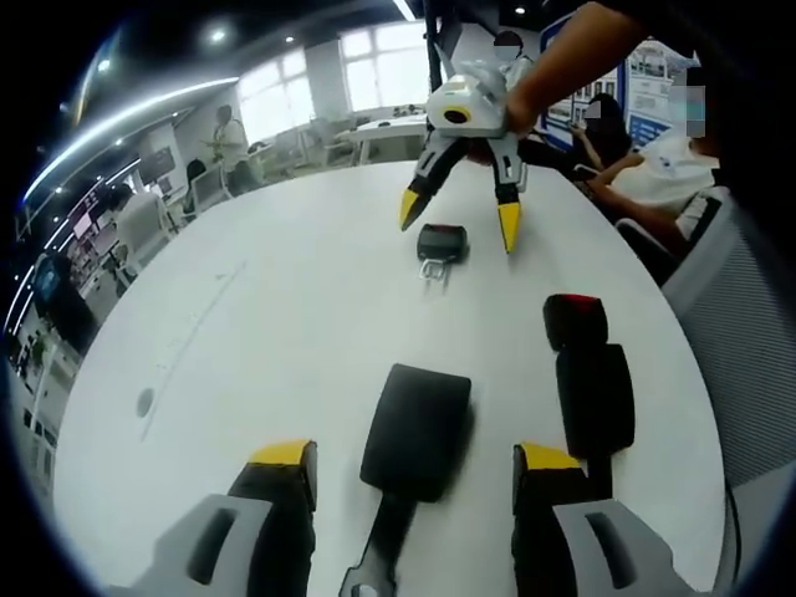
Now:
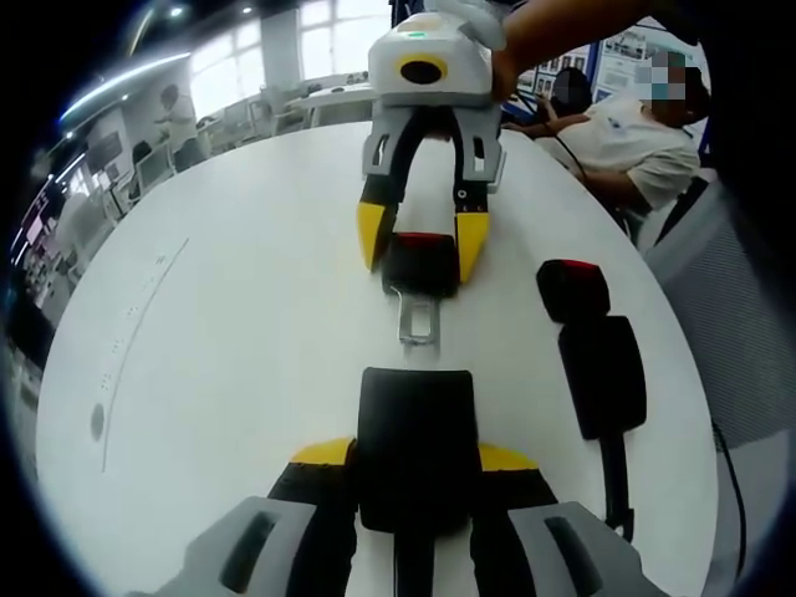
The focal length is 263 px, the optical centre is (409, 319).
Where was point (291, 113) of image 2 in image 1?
[341, 145]
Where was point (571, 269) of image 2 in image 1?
[572, 302]
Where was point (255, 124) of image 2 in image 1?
[306, 153]
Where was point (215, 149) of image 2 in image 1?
[268, 175]
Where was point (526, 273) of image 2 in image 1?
[536, 305]
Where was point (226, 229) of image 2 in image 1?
[280, 256]
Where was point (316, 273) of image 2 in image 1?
[355, 300]
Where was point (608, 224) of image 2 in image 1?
[629, 256]
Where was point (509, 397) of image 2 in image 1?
[503, 411]
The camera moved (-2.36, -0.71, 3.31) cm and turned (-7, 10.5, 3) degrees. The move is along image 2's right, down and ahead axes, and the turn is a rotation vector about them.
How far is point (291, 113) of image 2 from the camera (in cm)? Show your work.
Match in image 1: (341, 145)
Lens distortion: too large to triangulate
Estimated depth ≈ 155.6 cm
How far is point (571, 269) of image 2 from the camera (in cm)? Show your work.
Match in image 1: (572, 302)
Lens distortion: too large to triangulate
Estimated depth ≈ 15.9 cm
